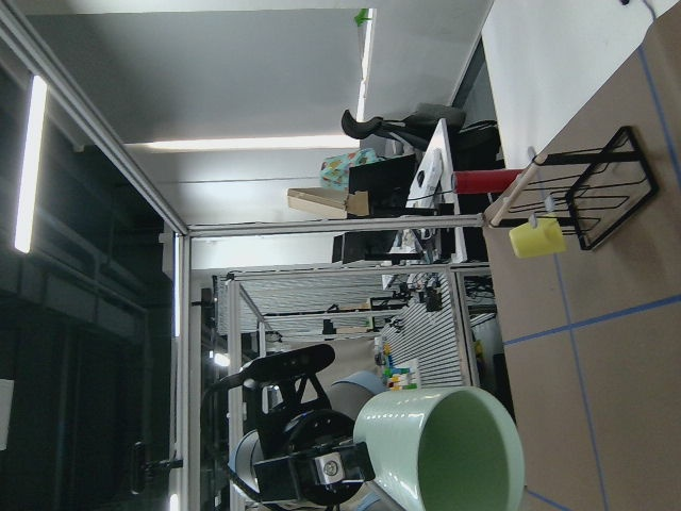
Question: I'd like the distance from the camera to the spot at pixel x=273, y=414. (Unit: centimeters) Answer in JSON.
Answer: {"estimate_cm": 44.8}

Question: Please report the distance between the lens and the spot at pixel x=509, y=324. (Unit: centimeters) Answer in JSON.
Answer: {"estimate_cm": 123.0}

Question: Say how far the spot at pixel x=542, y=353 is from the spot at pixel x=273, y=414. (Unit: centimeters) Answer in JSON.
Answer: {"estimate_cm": 80.2}

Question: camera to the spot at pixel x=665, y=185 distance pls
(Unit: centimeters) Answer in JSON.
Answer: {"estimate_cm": 70.1}

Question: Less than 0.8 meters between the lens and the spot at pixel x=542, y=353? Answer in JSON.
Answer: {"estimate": false}

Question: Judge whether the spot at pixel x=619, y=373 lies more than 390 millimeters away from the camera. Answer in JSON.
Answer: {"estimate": true}

